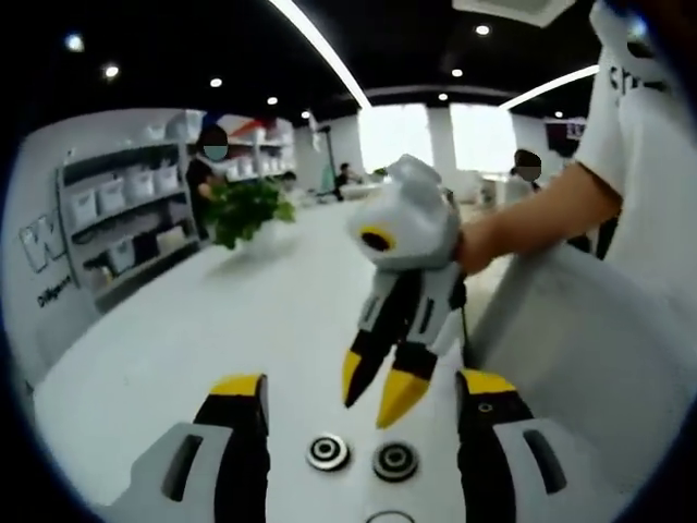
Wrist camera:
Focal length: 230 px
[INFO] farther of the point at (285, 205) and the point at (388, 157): The point at (388, 157)
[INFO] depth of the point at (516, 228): 20.5 centimetres
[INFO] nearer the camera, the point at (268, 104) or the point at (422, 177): The point at (422, 177)
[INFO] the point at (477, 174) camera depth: 427.6 centimetres
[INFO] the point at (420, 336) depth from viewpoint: 15.2 centimetres
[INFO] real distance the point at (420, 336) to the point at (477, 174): 530.0 centimetres
